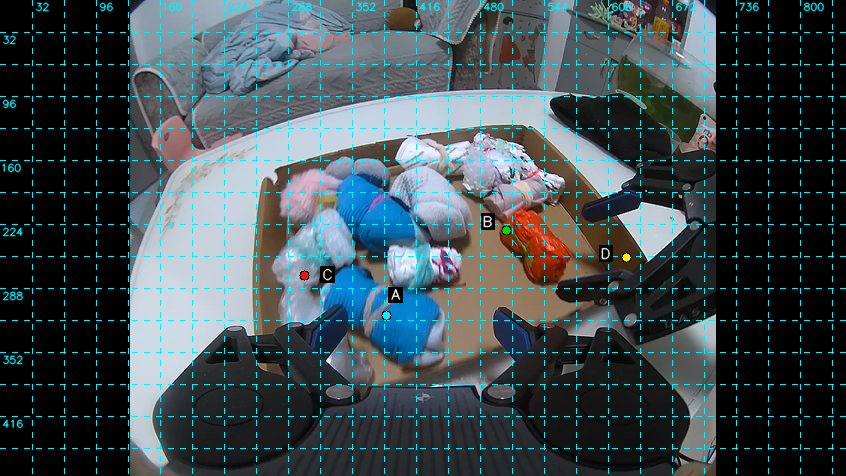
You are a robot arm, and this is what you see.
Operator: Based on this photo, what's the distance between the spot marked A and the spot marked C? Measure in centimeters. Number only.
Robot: 7.8
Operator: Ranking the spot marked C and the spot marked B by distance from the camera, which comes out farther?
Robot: spot marked B
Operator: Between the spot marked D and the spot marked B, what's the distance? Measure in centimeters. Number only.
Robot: 12.4
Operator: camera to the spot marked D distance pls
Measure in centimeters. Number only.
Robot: 20.8
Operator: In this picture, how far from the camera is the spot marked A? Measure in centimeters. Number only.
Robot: 17.1
